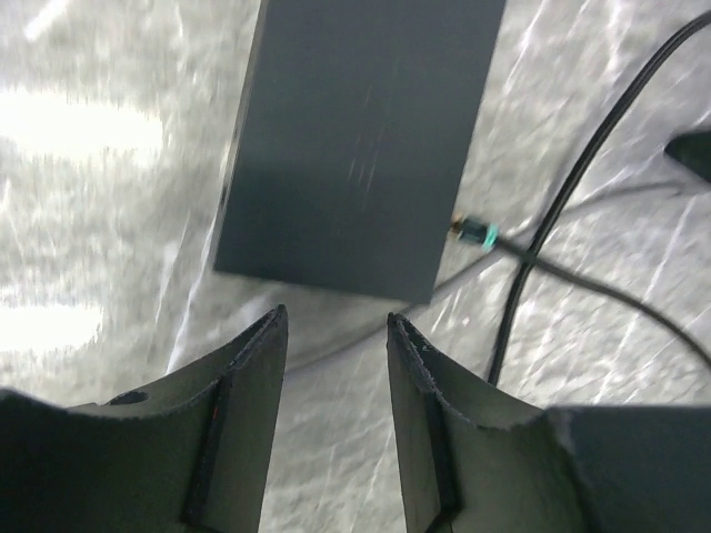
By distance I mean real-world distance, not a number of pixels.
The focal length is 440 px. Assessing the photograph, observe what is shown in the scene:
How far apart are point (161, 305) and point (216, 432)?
121 mm

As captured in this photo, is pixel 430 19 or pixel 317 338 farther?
pixel 317 338

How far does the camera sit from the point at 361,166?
0.178m

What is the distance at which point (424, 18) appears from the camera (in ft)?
0.580

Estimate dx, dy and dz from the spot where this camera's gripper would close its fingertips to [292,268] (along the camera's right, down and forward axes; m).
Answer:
(-0.019, -0.018, 0.026)

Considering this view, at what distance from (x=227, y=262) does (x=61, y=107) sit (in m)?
0.082

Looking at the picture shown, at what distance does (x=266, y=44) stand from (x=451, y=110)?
0.082 m

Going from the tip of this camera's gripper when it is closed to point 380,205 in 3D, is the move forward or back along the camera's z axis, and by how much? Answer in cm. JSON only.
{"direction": "forward", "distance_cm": 3.5}

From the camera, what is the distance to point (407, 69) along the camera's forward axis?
178 millimetres

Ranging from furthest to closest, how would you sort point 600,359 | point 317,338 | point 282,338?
point 600,359 > point 317,338 > point 282,338

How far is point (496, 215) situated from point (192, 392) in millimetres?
203

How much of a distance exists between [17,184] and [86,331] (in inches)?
2.37

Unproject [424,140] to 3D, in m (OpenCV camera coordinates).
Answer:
(0.031, -0.055, 0.187)

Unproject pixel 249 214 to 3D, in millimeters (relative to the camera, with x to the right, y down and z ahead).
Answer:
(-40, -21, 165)

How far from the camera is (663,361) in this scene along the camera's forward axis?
0.331m

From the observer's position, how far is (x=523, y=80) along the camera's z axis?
23.2 centimetres

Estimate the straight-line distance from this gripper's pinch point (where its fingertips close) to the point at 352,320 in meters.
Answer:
0.071

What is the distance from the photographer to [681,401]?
0.352m

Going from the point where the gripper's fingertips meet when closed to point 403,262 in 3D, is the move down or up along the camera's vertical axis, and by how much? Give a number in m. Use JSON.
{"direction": "up", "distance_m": 0.021}

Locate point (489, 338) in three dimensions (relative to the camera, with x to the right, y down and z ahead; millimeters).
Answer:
(80, 41, 257)

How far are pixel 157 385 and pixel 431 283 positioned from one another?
0.142 metres

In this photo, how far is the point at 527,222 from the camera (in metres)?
0.252

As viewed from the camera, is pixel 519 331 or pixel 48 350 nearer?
pixel 48 350

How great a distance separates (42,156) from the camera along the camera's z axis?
0.157m

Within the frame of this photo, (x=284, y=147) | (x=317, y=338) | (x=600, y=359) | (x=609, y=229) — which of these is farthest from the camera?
(x=600, y=359)

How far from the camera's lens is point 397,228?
190 mm

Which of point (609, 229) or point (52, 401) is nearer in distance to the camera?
point (52, 401)
